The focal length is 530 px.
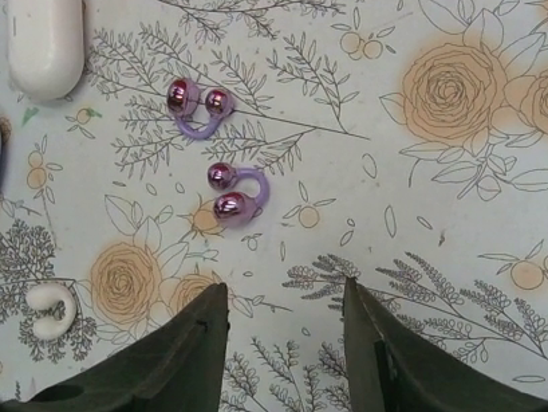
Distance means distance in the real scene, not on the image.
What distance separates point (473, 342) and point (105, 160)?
191 mm

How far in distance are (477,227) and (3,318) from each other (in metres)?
0.242

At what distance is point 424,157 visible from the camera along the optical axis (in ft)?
0.697

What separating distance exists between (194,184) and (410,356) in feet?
0.568

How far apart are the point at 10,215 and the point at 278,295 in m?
0.158

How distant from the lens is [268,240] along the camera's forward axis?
0.761 ft

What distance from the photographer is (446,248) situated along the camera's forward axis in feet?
0.675

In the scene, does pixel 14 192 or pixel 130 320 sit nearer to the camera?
pixel 130 320

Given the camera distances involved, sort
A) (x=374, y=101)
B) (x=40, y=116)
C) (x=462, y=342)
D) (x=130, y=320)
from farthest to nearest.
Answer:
(x=40, y=116) > (x=130, y=320) > (x=374, y=101) > (x=462, y=342)

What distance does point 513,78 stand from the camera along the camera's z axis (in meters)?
0.204

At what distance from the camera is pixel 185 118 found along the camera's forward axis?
251 mm

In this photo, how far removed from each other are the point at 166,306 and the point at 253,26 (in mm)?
136

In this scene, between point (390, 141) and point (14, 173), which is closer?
point (390, 141)

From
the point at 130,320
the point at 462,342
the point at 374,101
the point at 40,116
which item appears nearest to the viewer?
the point at 462,342

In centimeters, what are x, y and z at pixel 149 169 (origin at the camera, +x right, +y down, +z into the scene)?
(-6.0, -1.7, 25.7)

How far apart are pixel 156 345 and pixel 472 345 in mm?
145

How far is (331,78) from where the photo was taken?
0.754ft

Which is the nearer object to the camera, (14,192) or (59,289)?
(59,289)

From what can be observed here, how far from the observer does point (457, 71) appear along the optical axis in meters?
0.211

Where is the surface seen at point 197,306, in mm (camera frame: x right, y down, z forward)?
(-18, 23, 122)

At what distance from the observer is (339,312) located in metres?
0.218

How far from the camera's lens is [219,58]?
0.820 ft

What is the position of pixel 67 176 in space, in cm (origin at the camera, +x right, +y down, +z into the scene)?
(-10.6, -1.5, 27.4)
